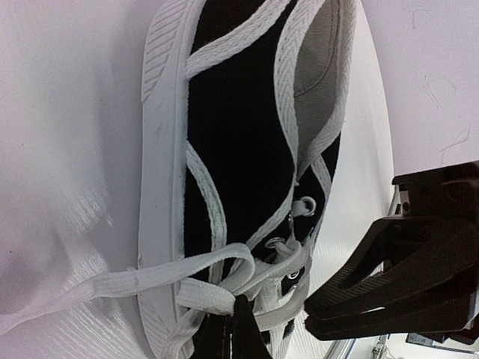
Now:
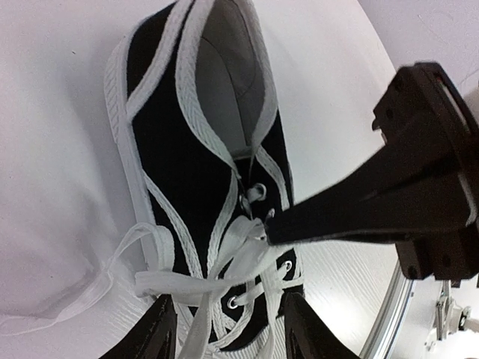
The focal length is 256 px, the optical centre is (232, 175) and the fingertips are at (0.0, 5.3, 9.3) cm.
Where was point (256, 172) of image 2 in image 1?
[307, 183]
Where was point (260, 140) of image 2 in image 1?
[321, 149]
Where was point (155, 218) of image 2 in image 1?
[184, 208]
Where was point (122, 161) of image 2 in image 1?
[144, 127]
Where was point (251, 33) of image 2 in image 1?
[341, 34]
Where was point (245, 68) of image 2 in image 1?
[313, 69]
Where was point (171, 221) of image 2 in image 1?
[210, 217]
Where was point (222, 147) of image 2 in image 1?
[296, 143]
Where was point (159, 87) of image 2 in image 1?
[251, 49]
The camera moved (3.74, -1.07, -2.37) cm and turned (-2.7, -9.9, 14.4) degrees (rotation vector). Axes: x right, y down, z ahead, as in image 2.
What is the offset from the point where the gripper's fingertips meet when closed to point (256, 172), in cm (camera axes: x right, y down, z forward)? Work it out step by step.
Match in image 1: (307, 183)
Lens distortion: small
Without the rotation = (307, 183) rotated by (2.7, 9.9, -14.4) degrees = (356, 145)
Parallax in x = 356 - 256 = 100 px
Pixels from centre = 356 - 232 = 124 px
Depth = (focal length * move right - pixels from centre * move ahead) / parallax = (256 * 3.74 - 124 * (-2.37)) / 100 = (957.44 - (-293.88)) / 100 = 1251.32 / 100 = 12.5 cm
Right of the camera = (x - centre x) * depth / focal length = (256 - 232) * 12.5 / 256 = 1.2 cm
Down from the camera = (y - centre y) * depth / focal length = (172 - 175) * 12.5 / 256 = -0.1 cm
Offset = (right, down, depth) - fingertips = (1.2, -0.1, 12.5) - (0.0, 5.3, 9.3) = (1.2, -5.4, 3.2) cm
Between the fingers? no
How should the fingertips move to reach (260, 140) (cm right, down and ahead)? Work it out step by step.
Match in image 1: (321, 149)
Lens distortion: small
Without the rotation = (321, 149) rotated by (2.7, 9.9, -14.4) degrees = (363, 105)
Parallax in x = 363 - 260 = 103 px
Pixels from centre = 363 - 232 = 131 px
Depth = (focal length * move right - pixels from centre * move ahead) / parallax = (256 * 3.74 - 131 * (-2.37)) / 103 = (957.44 - (-310.47)) / 103 = 1267.91 / 103 = 12.3 cm
Right of the camera = (x - centre x) * depth / focal length = (260 - 232) * 12.3 / 256 = 1.3 cm
Down from the camera = (y - centre y) * depth / focal length = (140 - 175) * 12.3 / 256 = -1.7 cm
Offset = (right, down, depth) - fingertips = (1.3, -1.7, 12.3) - (0.0, 5.3, 9.3) = (1.3, -7.0, 3.0) cm
Between the fingers? no
